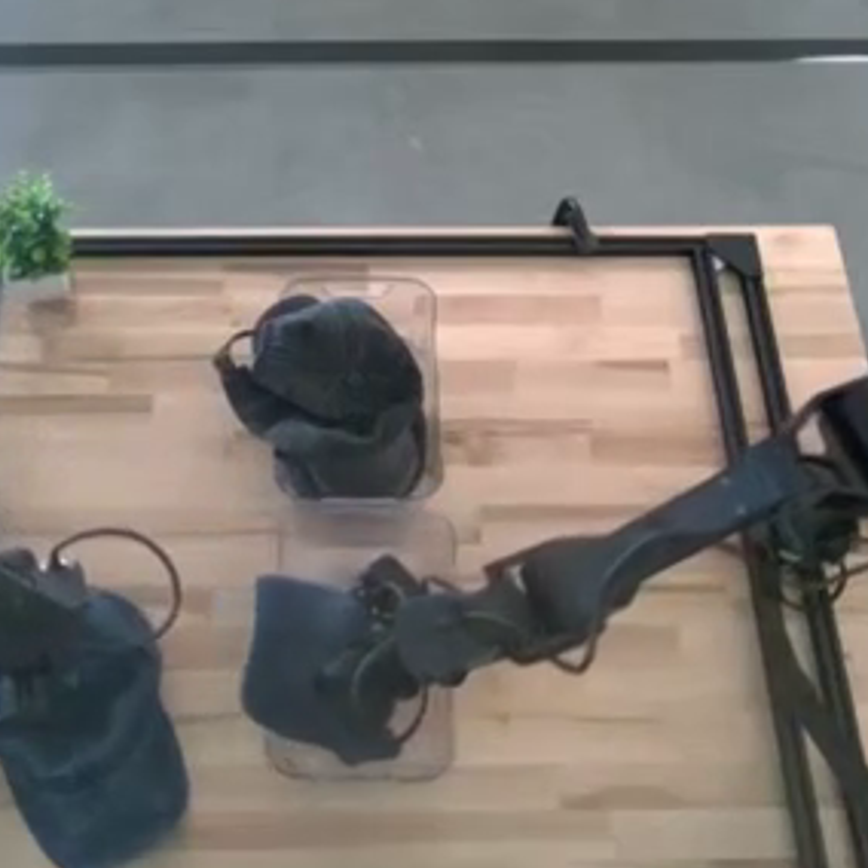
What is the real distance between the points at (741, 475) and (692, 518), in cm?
4.6
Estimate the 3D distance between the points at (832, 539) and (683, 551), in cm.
28.2
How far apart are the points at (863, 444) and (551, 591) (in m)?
0.242
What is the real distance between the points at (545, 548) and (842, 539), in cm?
33.3
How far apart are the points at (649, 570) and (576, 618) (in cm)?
6.6
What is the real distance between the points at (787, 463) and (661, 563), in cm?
11.3
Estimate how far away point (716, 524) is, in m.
0.682
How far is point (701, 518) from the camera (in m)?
0.689
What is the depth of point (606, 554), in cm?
72.7
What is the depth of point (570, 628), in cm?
74.0
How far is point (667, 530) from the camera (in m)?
0.703
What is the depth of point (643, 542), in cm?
71.3
